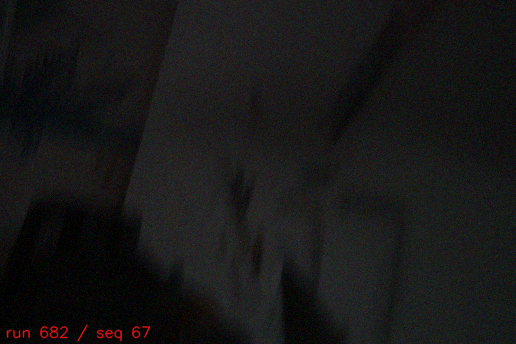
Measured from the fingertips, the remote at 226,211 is 21.1 centimeters away.
